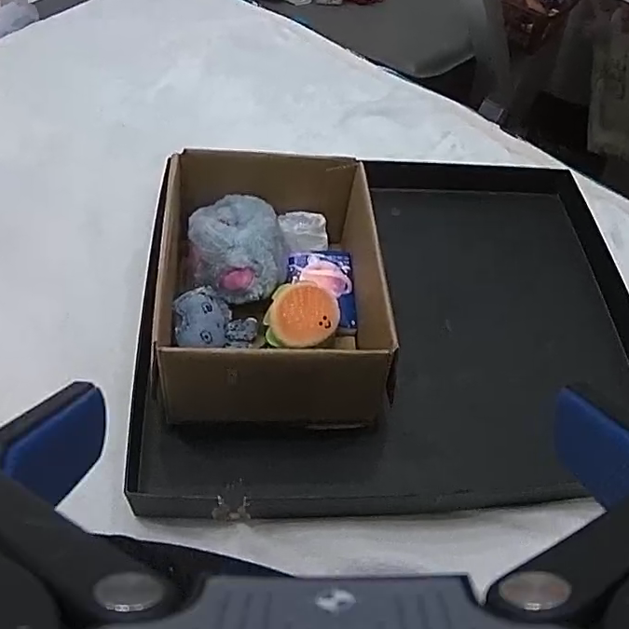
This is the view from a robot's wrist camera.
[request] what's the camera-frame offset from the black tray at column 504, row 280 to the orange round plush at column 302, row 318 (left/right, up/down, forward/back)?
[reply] Left 0.180 metres, down 0.016 metres, back 0.122 metres
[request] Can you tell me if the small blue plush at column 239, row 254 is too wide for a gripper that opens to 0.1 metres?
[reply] Nope
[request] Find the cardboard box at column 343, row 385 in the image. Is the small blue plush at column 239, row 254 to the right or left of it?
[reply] Left
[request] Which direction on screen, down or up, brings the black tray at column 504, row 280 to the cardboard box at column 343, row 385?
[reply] Down
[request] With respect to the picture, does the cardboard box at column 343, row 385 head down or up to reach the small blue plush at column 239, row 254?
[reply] Up
